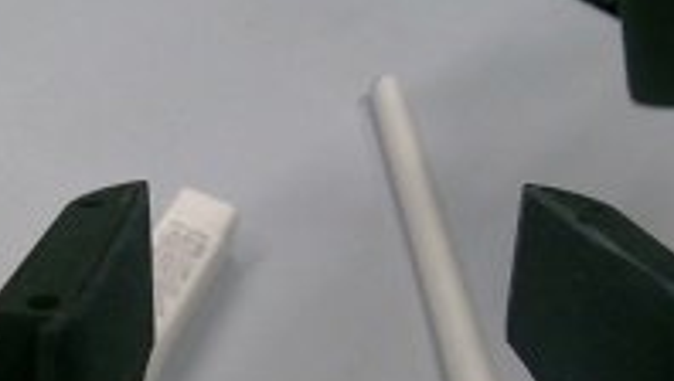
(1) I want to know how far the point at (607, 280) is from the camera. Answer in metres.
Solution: ~0.087 m
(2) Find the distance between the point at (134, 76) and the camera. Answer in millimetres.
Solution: ~273 mm
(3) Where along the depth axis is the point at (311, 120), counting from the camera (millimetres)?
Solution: ~277 mm
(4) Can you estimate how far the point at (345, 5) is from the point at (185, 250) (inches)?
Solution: ~7.0 in
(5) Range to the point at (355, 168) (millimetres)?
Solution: ~264 mm
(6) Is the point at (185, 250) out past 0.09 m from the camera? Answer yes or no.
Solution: yes
